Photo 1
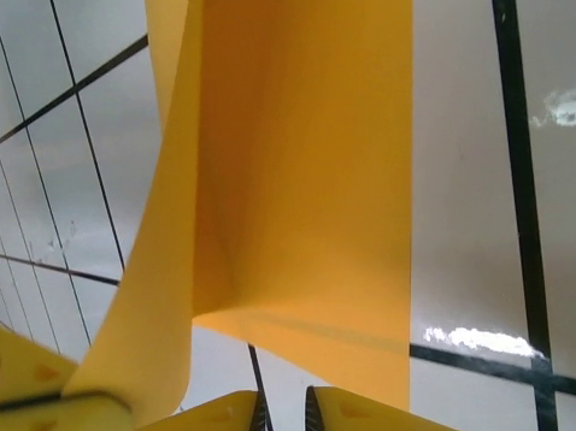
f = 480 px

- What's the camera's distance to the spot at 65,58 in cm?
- 22.6 cm
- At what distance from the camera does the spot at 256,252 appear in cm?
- 15.3 cm
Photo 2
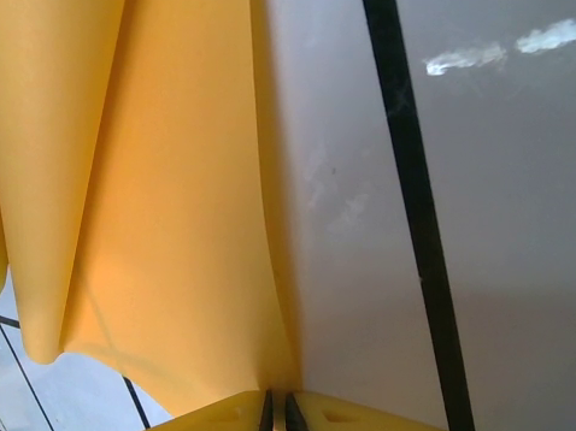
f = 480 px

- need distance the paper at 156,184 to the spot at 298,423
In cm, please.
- 5.0 cm
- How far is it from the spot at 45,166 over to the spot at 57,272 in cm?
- 3.3 cm
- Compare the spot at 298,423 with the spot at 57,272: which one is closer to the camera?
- The spot at 298,423
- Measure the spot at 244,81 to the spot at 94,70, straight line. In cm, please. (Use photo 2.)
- 2.5 cm
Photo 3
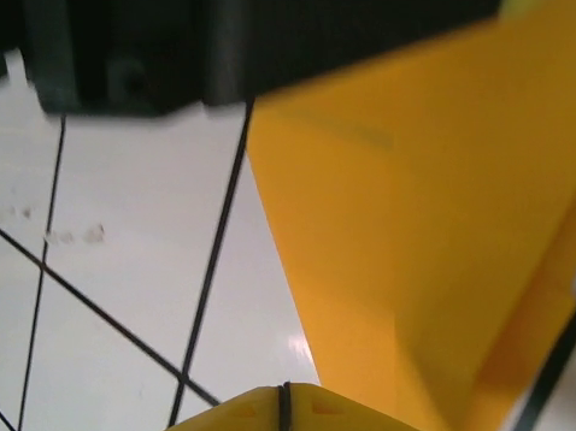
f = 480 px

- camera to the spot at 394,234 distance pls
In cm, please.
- 12.2 cm
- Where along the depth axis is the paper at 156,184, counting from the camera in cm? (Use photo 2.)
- 8.9 cm
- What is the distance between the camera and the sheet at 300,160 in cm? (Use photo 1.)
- 12.8 cm
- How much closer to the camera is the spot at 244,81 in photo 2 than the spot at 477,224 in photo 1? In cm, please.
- 2.9 cm
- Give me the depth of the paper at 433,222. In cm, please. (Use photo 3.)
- 11.7 cm
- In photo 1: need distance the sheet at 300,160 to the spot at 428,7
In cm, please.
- 4.9 cm
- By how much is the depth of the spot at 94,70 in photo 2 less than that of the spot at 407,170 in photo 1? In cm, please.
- 3.1 cm
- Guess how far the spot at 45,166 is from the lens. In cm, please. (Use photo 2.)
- 8.3 cm
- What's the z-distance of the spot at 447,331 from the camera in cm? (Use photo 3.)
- 11.5 cm
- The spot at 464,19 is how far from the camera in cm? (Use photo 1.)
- 8.9 cm
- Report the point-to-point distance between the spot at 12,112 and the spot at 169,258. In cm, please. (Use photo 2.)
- 3.8 cm
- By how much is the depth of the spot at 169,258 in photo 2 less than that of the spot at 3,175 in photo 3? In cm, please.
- 14.1 cm
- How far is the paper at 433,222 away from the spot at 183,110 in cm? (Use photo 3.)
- 7.5 cm
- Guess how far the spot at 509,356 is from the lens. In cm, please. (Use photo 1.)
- 9.8 cm
